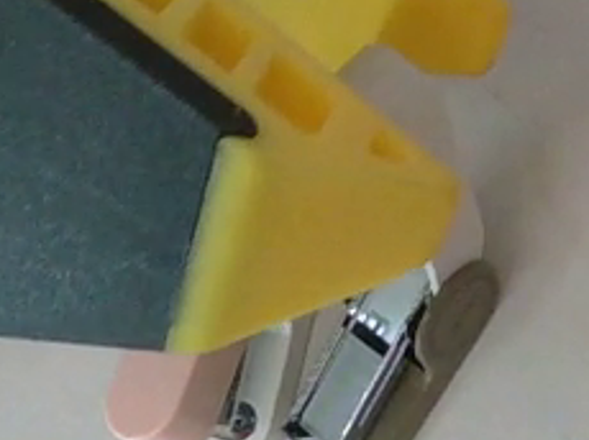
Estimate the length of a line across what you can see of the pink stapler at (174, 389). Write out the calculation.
Actual size ~ 2.5 cm
Endpoints: (117, 371), (221, 405)
Size in the image = sqrt((221 - 117)**2 + (405 - 371)**2) = 109 px
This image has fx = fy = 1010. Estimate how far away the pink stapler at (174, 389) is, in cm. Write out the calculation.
Depth = focal length * actual size / size in the image = 1010 * 2.5 / 109 = 23.2 cm
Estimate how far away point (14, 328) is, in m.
0.131
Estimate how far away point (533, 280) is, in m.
0.224
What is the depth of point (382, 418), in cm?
22.2
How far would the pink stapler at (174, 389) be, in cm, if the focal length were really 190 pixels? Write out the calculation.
Depth = focal length * actual size / size in the image = 190 * 2.5 / 109 = 4.4 cm
